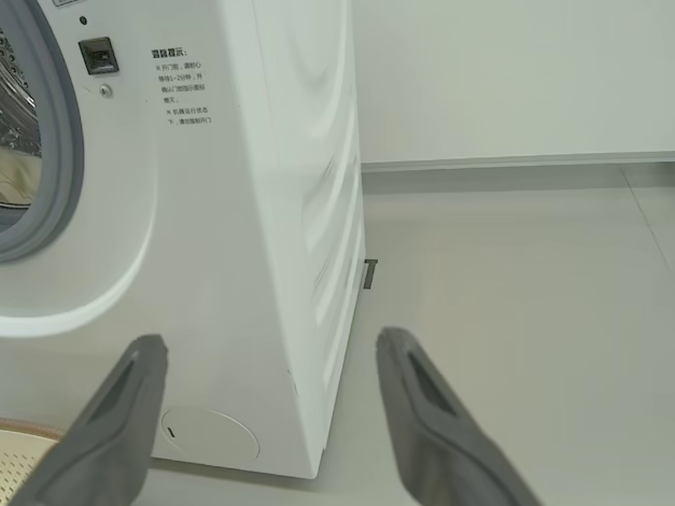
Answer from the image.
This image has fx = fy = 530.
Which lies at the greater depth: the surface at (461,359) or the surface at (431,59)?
The surface at (431,59)
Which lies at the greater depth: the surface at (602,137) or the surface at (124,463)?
The surface at (602,137)
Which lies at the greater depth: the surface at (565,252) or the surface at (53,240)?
The surface at (565,252)
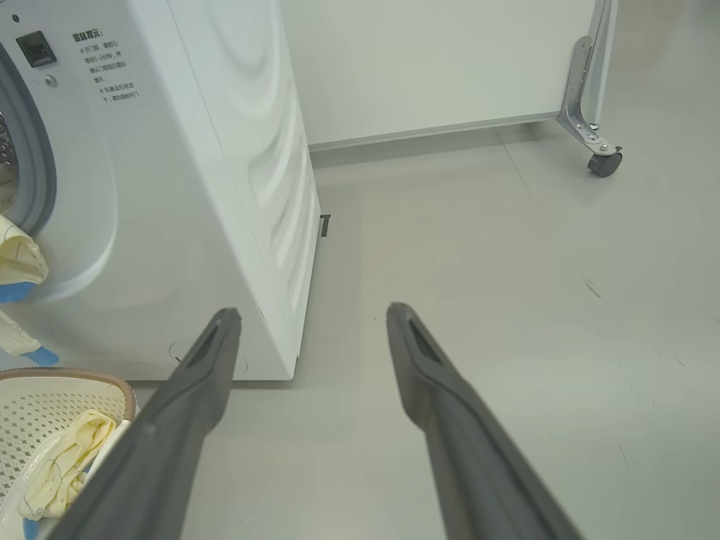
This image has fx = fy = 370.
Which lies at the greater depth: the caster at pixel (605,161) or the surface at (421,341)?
The caster at pixel (605,161)
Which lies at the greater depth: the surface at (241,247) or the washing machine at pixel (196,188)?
The surface at (241,247)
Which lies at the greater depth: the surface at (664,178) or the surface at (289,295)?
The surface at (664,178)
